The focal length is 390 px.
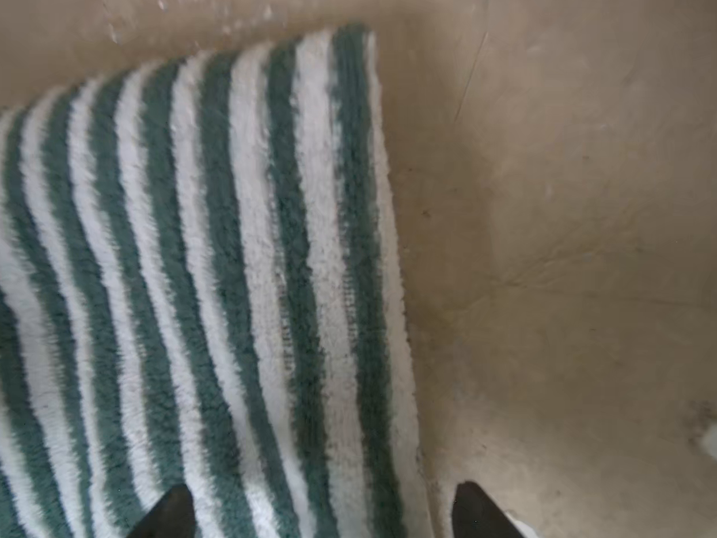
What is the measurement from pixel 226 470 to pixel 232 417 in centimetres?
1.6

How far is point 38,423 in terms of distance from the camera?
0.11 m

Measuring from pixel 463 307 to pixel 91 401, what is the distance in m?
0.12

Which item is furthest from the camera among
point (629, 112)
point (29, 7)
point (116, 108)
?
point (29, 7)

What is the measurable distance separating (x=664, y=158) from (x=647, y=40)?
0.103 feet

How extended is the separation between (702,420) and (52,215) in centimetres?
19.4

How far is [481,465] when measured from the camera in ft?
0.43

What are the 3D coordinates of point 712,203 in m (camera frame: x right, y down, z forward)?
(0.099, -0.017, 0.120)

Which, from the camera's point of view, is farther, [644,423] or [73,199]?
[644,423]

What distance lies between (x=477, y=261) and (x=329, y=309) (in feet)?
0.18

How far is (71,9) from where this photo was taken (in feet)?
0.48

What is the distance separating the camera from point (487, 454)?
0.13 metres

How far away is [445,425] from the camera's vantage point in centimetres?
13.2

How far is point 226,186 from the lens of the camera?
9.7 centimetres

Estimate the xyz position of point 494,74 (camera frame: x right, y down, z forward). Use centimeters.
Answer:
(4.1, -5.6, 12.6)

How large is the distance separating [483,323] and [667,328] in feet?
0.17

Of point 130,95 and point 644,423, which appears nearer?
point 130,95

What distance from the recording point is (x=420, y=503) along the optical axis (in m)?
0.10

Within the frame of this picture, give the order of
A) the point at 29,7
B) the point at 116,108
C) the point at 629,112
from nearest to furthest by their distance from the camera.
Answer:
the point at 116,108
the point at 629,112
the point at 29,7

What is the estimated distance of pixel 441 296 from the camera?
131 millimetres

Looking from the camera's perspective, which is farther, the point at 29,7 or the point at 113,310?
the point at 29,7

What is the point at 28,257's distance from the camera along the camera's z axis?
104 millimetres

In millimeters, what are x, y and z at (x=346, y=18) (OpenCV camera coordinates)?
(-5, -77, 132)
